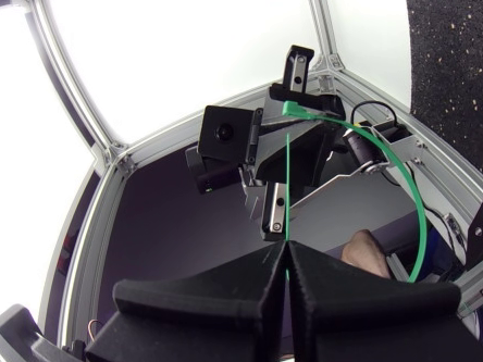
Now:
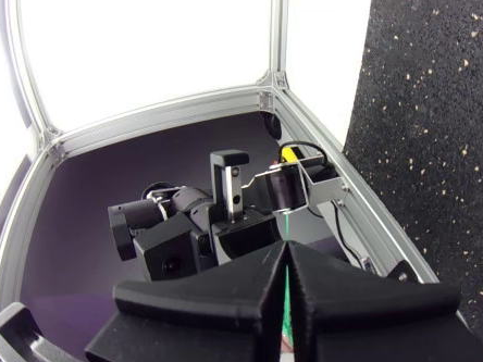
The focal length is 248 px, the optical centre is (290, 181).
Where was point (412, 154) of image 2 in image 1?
[474, 95]
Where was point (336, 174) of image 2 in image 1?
[409, 133]
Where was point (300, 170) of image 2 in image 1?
[374, 131]
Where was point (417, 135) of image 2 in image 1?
[474, 76]
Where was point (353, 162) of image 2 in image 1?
[422, 119]
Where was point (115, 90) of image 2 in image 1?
[177, 97]
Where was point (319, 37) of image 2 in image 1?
[363, 12]
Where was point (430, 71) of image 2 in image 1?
[469, 16]
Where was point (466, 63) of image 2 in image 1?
out of view
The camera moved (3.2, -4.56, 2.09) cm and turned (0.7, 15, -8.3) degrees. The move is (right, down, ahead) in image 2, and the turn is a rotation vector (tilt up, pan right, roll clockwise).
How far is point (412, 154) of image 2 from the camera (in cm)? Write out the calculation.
Match in image 1: (474, 95)
Lens distortion: too large to triangulate
Depth ≈ 28.2 cm
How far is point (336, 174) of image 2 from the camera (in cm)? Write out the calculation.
Match in image 1: (409, 133)
Lens distortion: too large to triangulate
Depth ≈ 43.3 cm
